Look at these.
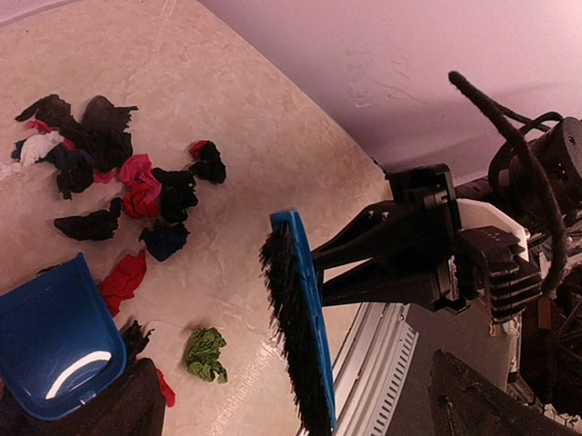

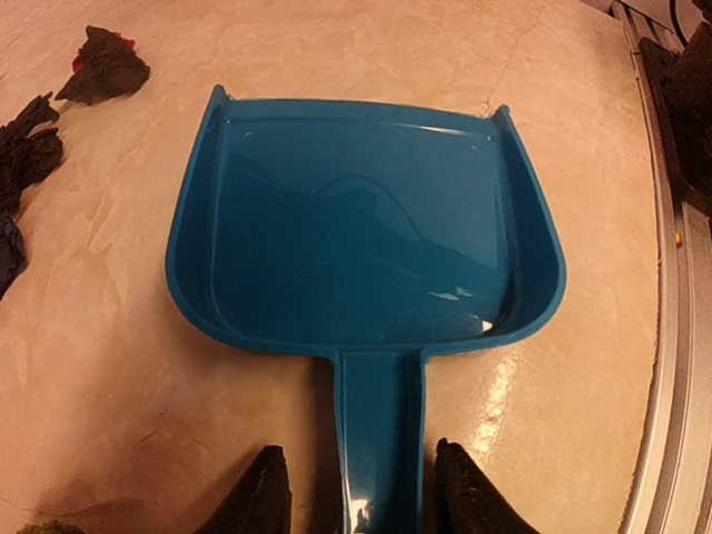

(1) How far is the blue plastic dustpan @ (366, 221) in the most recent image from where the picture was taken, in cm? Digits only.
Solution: 13.0
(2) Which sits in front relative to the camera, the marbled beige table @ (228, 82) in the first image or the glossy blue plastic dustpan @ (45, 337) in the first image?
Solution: glossy blue plastic dustpan
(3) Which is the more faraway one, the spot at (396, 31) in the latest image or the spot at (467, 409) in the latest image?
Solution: spot at (396, 31) in the latest image
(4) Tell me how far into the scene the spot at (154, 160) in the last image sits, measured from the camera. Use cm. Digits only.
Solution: 14.3
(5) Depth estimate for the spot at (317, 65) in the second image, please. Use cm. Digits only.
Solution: 17.6
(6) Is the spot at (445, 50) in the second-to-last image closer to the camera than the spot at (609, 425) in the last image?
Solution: No.
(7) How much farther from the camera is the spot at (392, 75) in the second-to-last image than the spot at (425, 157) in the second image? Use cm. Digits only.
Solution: 43.1
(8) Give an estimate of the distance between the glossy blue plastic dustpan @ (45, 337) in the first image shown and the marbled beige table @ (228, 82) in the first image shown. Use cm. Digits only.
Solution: 45.4
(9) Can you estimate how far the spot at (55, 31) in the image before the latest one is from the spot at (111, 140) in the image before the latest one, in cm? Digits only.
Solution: 26.7
